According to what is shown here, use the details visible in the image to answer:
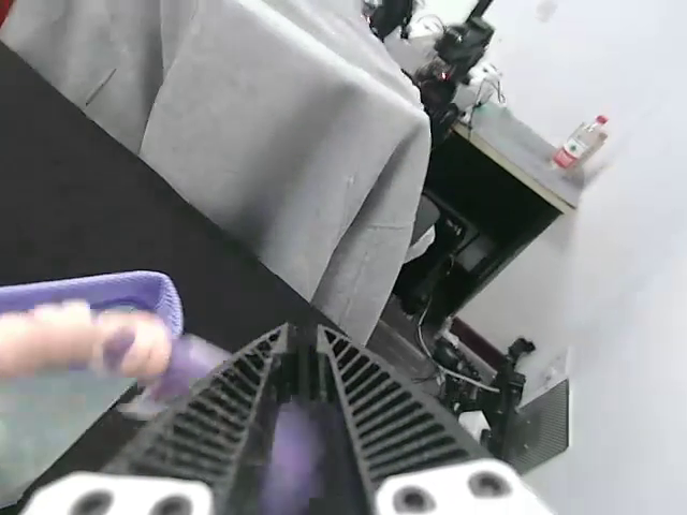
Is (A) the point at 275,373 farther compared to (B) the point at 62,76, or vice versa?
(B) the point at 62,76

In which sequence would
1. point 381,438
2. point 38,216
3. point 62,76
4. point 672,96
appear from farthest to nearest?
point 672,96 → point 62,76 → point 38,216 → point 381,438

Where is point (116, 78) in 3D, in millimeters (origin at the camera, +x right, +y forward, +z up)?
(-254, 561, 198)

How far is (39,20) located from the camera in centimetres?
54.0

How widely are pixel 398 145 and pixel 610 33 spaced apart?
4.961 ft

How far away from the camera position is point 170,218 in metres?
0.469

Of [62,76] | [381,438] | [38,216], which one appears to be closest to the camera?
[381,438]

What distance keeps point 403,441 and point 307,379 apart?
0.037 m

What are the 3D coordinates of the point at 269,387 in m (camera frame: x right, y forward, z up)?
(-0.015, 0.106, -0.030)

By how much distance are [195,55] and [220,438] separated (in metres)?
0.510

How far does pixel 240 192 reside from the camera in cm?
55.9

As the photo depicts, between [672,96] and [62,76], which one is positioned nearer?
[62,76]

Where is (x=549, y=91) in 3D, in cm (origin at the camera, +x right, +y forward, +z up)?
(75.8, 175.4, 57.4)

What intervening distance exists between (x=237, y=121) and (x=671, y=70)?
1.632m

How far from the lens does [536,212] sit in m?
1.661

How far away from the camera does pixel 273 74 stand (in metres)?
0.501

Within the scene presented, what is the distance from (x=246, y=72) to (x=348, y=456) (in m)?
0.483

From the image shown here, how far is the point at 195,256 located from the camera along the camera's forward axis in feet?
1.485

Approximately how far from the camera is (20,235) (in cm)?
38.0

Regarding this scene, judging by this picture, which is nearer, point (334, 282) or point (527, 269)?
point (334, 282)

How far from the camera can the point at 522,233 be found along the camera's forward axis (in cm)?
170.2

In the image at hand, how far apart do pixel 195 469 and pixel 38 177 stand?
430 mm

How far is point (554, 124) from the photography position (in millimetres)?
1781
